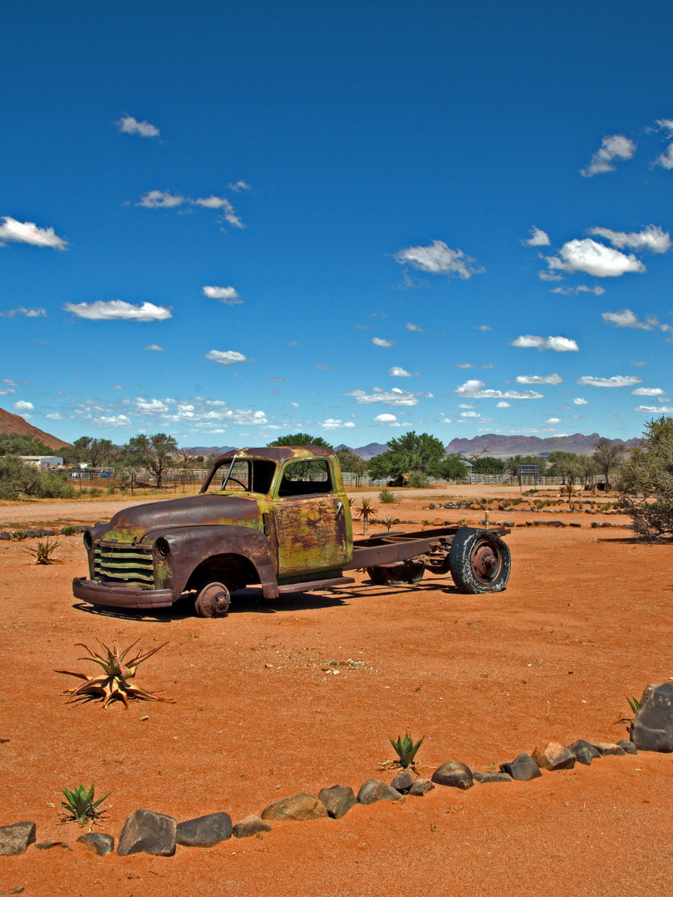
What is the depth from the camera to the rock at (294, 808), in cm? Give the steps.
Edge pixels: (260, 814), (327, 809)
Physical span across the line of sight: about 37.5 cm
Span in the image = sqrt((327 - 260)^2 + (814 - 809)^2) = 67 px
Focal length: about 830 px
Distance = focal length * physical span / span in the image = 830 * 37.5 / 67 = 464.6 cm
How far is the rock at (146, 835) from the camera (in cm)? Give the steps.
Edge pixels: (117, 840), (175, 840)
Physical span across the line of sight: about 29.7 cm
Span in the image = 175 - 117 = 58 px
Distance = focal length * physical span / span in the image = 830 * 29.7 / 58 = 425.0 cm
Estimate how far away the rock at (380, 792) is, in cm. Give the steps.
Edge pixels: (356, 799), (403, 794)
Physical span across the line of sight: about 27.9 cm
Span in the image = sqrt((403 - 356)^2 + (799 - 794)^2) = 47 px
Distance = focal length * physical span / span in the image = 830 * 27.9 / 47 = 492.7 cm
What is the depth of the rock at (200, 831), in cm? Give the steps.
Edge pixels: (175, 839), (232, 824)
Physical span across the line of sight: about 31.1 cm
Span in the image = sqrt((232 - 175)^2 + (839 - 824)^2) = 59 px
Distance = focal length * physical span / span in the image = 830 * 31.1 / 59 = 437.5 cm
